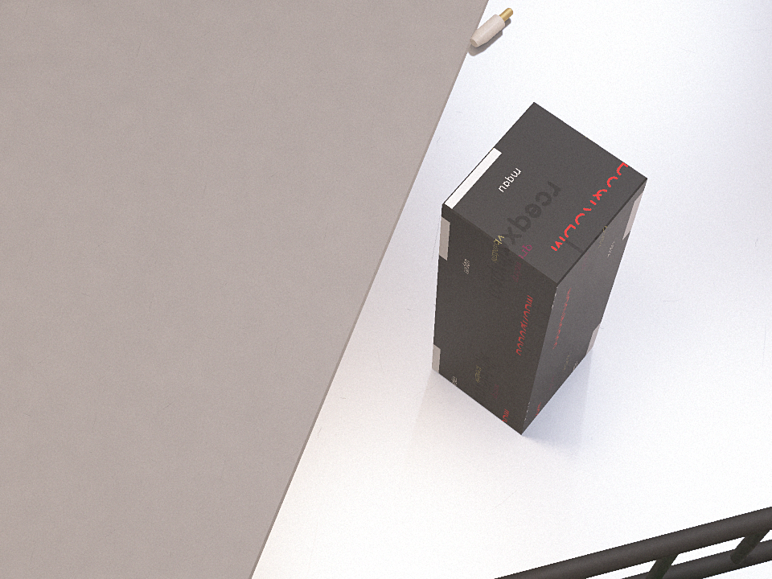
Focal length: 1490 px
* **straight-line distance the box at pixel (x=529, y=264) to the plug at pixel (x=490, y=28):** 31.8 cm
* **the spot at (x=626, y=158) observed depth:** 90.0 cm
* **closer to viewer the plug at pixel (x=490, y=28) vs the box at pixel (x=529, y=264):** The box
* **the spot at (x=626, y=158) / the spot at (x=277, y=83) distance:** 102.0 cm
